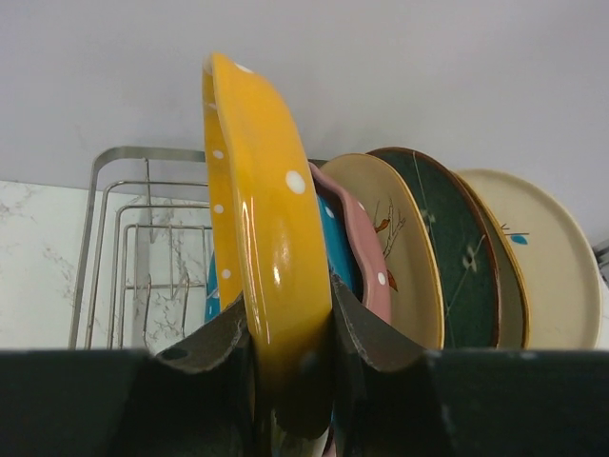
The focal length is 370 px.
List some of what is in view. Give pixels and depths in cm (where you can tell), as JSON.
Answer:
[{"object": "pink plate", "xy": [369, 257], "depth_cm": 18.7}, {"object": "orange plate", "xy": [265, 219], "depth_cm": 10.2}, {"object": "dish rack", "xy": [122, 162]}, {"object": "blue plate", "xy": [340, 243], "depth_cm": 19.2}]

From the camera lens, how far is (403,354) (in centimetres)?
7.2

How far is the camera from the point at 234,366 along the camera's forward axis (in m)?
0.07

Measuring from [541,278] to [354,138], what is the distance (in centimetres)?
19.5

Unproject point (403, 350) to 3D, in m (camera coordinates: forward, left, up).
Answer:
(0.074, -0.020, -0.024)

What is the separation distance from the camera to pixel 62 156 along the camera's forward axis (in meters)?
0.34

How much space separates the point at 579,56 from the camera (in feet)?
0.98

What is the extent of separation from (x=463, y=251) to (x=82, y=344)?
0.30 metres

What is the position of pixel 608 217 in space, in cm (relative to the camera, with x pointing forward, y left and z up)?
(53.0, -44.0, 1.7)

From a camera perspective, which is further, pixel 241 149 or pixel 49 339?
pixel 49 339

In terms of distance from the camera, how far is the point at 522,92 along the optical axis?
32.5cm

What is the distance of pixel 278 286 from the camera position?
98 mm

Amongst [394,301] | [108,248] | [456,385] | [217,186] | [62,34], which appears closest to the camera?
[456,385]

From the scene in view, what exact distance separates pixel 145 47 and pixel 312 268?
238 mm

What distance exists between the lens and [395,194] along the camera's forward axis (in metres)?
0.22

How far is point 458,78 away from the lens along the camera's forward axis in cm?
30.6

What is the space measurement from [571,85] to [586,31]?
5.2 centimetres

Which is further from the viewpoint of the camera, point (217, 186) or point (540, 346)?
point (540, 346)
